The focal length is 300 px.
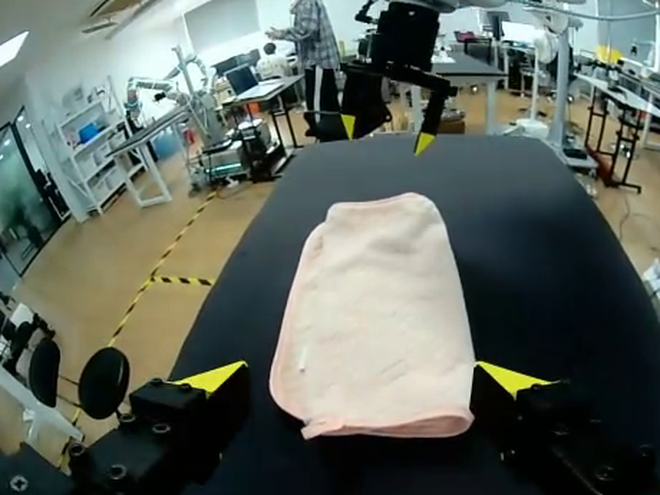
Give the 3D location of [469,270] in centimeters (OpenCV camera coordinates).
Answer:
(18.6, 3.1, 37.6)

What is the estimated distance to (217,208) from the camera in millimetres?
2260

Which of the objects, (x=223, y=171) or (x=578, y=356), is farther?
(x=223, y=171)

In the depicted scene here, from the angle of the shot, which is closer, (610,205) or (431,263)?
(431,263)

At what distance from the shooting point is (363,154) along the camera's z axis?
0.709 m

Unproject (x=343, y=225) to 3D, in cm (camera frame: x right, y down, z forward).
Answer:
(2.0, -3.2, 45.4)

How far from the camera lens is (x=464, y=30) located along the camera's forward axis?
3253 mm

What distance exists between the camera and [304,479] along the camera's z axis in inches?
8.82

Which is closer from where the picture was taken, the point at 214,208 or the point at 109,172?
the point at 214,208

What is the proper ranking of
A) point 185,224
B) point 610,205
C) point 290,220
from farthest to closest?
point 185,224 > point 610,205 > point 290,220

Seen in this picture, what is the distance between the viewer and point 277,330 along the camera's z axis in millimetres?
369

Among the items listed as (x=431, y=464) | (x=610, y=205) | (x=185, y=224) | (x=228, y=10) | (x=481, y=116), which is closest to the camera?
(x=431, y=464)

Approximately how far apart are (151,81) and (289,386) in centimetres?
252.1

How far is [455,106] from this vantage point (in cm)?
228.1

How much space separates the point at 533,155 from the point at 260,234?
63.0 cm

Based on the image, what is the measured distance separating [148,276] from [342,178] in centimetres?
176.4

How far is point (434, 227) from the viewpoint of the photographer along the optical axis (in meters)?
0.407

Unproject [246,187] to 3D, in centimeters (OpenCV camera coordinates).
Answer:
(-69.9, -49.7, 242.2)

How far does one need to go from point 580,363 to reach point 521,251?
0.623 ft

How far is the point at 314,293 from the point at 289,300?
0.036m

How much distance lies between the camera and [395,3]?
0.245 m

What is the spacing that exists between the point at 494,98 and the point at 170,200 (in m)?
2.791

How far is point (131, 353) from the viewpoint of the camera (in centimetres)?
132.6
